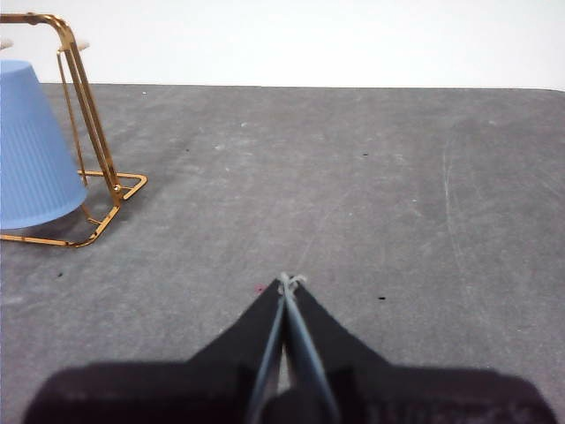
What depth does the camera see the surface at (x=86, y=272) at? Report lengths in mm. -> It's about 315 millimetres away.
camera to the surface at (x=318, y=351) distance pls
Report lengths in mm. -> About 84 millimetres from the camera.
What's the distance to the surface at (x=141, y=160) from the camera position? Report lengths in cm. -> The depth is 48.1 centimetres.
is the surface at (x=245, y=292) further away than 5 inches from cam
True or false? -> true
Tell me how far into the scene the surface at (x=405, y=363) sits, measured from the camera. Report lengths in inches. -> Looks like 9.6 inches.
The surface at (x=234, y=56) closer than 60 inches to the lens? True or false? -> true
